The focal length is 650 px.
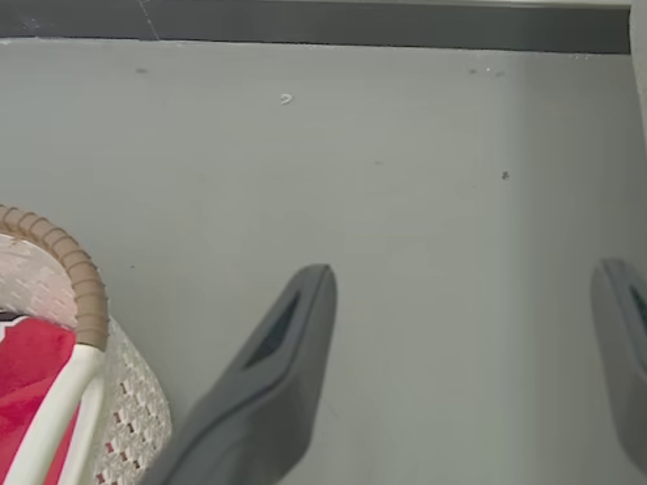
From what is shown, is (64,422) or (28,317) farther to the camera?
(28,317)

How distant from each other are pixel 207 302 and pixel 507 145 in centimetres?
23.0

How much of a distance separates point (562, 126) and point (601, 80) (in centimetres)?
5.6

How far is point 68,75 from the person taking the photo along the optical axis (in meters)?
0.55

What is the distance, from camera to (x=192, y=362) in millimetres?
405

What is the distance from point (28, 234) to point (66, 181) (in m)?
0.23

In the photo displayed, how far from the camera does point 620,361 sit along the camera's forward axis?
8.5 cm

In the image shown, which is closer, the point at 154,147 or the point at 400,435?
the point at 400,435

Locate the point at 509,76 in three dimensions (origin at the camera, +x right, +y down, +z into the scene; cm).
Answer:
(14.0, -12.7, 48.4)

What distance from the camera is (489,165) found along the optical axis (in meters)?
0.45

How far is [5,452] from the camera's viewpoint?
29.7cm

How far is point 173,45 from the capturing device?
0.55m

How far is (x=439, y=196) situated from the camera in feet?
1.44

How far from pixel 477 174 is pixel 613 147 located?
0.327 ft

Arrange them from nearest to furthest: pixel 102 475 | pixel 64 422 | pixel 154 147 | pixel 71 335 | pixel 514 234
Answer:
pixel 64 422, pixel 102 475, pixel 71 335, pixel 514 234, pixel 154 147

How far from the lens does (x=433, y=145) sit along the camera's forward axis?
0.46m

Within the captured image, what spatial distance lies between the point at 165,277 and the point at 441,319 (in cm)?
17.9

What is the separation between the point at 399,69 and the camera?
502 mm

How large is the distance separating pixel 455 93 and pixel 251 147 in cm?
15.5

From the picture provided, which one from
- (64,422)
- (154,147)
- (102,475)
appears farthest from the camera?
(154,147)

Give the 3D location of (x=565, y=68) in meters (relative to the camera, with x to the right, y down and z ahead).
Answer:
(0.183, -0.133, 0.481)

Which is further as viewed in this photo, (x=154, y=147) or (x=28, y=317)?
(x=154, y=147)

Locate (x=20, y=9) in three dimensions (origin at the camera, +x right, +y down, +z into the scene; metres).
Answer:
(-0.234, -0.182, 0.553)
